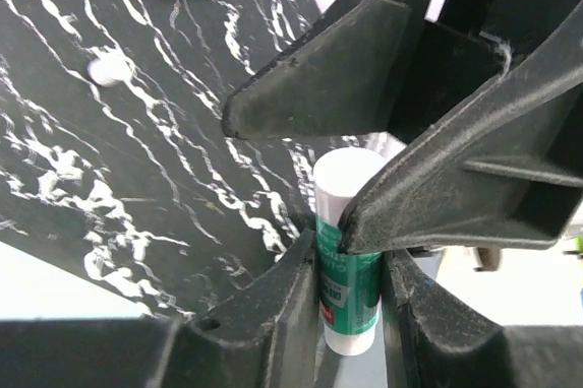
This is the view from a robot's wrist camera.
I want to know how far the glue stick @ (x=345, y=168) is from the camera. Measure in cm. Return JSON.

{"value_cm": 11.0}

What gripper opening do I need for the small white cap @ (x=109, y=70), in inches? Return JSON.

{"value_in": 1.4}

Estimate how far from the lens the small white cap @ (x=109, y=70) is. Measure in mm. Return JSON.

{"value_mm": 355}

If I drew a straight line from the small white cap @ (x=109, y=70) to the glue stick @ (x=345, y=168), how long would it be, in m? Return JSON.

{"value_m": 0.329}

